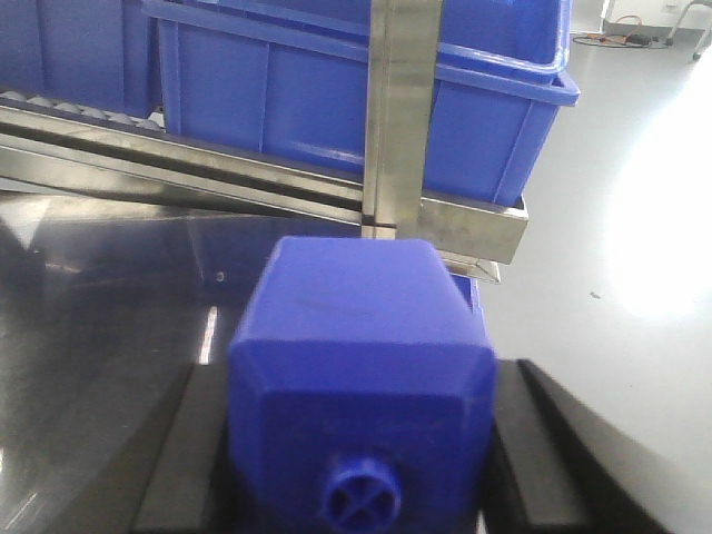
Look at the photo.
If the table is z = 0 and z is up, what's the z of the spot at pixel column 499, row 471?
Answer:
~25.0 cm.
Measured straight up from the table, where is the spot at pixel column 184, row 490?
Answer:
~25.1 cm.
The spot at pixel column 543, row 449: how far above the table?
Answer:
~25.0 cm.
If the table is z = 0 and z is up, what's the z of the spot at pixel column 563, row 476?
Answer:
~25.2 cm.
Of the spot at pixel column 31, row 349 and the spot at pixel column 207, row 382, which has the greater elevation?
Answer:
The spot at pixel column 207, row 382.
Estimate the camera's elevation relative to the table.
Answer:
~32.1 cm.
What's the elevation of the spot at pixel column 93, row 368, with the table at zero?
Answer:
~0.0 cm.
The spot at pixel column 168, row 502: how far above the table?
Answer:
~25.2 cm.
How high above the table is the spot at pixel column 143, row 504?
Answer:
~25.3 cm.
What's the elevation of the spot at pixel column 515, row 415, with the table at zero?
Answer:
~24.9 cm.
